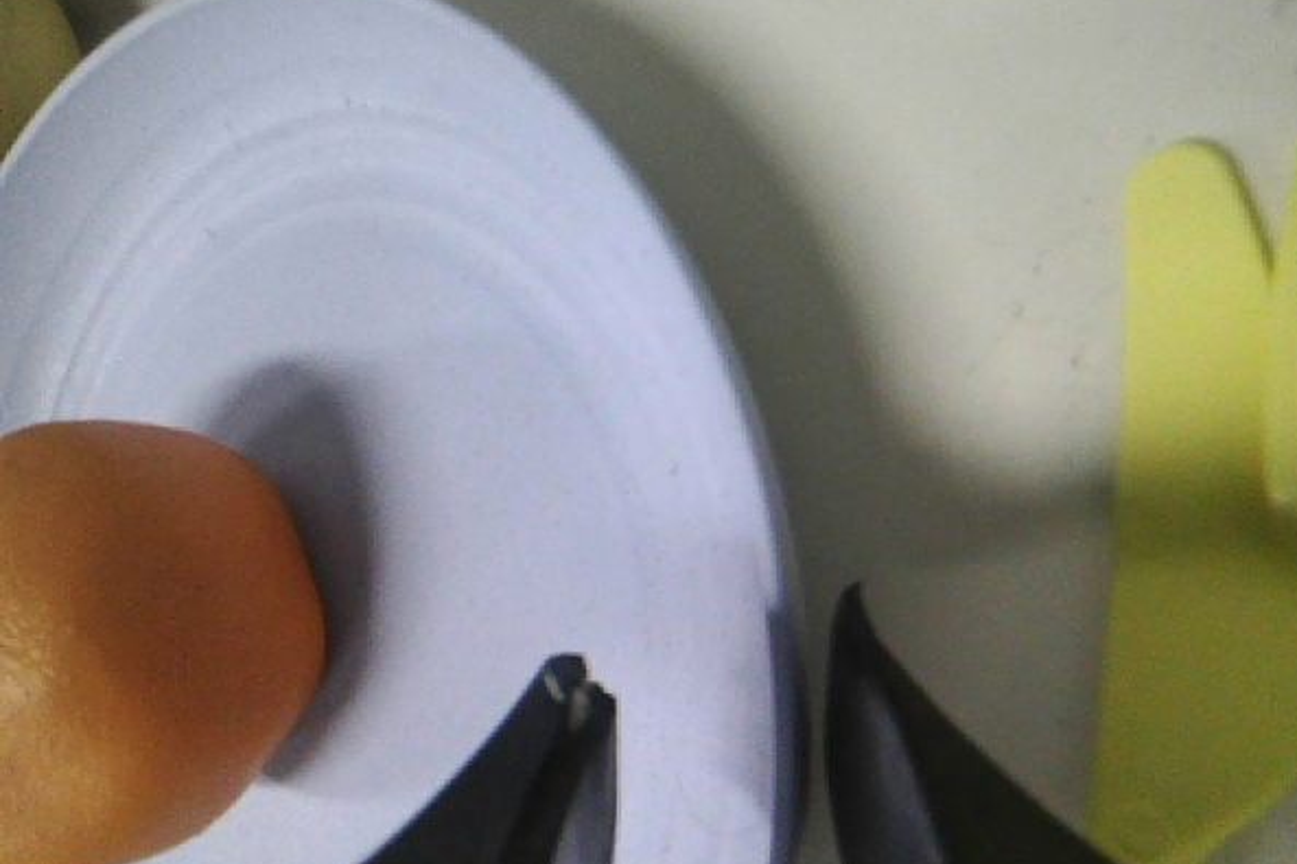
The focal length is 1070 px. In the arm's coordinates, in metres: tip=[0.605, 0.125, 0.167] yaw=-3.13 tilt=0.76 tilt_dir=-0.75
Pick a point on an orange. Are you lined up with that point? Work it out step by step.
Orange: at (132, 635)
Spot straight below the gripper: (793, 713)
Offset right in the image: about -0.089 m
Offset up in the image: about 0.011 m
Image right, in the arm's axes = (cos(yaw), sin(yaw)) = (cos(-3.13), sin(-3.13)) = (-1.000, -0.012)
Image up, in the arm's axes = (-sin(yaw), cos(yaw)) = (0.012, -1.000)
Move = offset right * image right + offset up * image up = -0.089 * (-1.000, -0.012) + 0.011 * (0.012, -1.000) = (0.089, -0.010) m
Target = tip + move = (0.605, 0.125) + (0.089, -0.010) = (0.694, 0.115) m
Length of the move = sqrt(0.089^2 + (-0.010)^2) = 0.090 m
Lined up (within 0.02 m)? 0.090 >= 0.02, so no
